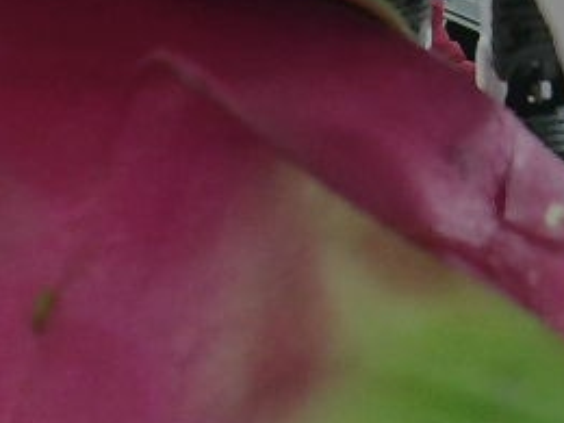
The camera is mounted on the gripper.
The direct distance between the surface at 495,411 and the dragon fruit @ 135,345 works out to 3.1 centimetres.
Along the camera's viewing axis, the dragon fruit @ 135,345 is 8.3 centimetres out.
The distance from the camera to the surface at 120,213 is 8.4 centimetres.
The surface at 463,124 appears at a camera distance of 9.7 centimetres.
